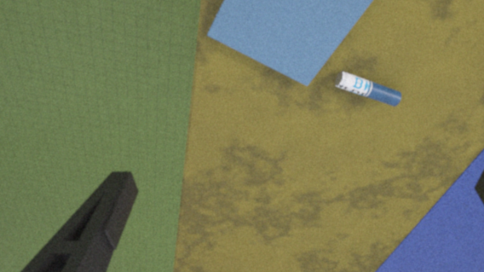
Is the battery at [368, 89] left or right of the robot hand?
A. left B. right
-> B.
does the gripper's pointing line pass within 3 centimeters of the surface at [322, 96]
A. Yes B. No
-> B.
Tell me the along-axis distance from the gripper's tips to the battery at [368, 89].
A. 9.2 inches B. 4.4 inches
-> B.
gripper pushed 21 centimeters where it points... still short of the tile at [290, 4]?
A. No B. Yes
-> A.
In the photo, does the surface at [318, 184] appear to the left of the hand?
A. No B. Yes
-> A.
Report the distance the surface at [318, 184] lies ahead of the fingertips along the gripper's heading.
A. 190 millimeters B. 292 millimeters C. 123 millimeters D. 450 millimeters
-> C.
